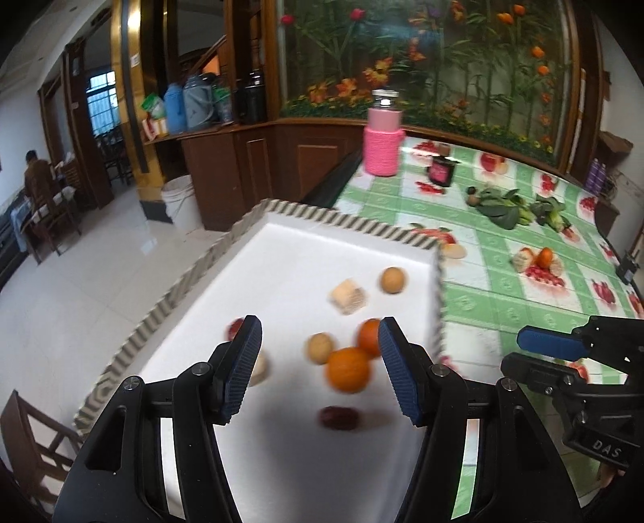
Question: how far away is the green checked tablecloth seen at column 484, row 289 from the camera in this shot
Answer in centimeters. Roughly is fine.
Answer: About 25 cm.

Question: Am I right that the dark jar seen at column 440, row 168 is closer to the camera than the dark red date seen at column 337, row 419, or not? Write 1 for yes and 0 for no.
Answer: 0

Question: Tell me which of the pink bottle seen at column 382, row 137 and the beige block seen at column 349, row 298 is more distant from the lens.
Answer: The pink bottle.

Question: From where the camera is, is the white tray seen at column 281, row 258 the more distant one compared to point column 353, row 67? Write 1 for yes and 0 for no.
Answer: 0

